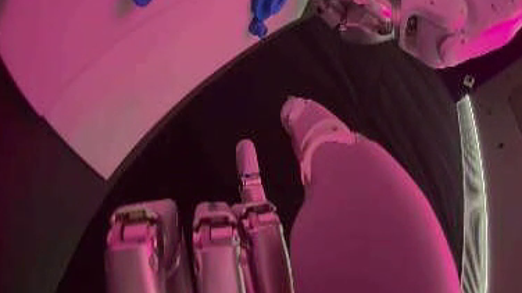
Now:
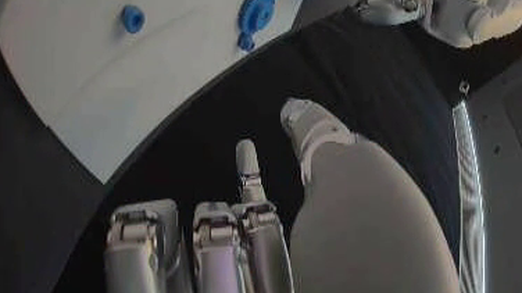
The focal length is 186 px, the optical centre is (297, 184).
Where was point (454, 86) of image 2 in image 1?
[459, 80]
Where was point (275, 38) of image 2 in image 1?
[288, 24]
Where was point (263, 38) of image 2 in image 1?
[275, 23]
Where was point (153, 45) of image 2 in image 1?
[163, 21]
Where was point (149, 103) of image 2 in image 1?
[156, 87]
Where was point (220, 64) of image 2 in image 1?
[231, 49]
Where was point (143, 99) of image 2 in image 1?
[150, 82]
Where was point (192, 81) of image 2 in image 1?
[202, 65]
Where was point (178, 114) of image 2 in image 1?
[186, 101]
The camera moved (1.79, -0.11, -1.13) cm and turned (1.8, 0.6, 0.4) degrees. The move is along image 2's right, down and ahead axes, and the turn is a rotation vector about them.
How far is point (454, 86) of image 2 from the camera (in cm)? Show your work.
Match in image 1: (459, 80)
Lens distortion: too large to triangulate
Estimated depth ≈ 191.0 cm
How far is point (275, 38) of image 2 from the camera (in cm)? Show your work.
Match in image 1: (288, 24)
Lens distortion: too large to triangulate
Estimated depth ≈ 32.5 cm
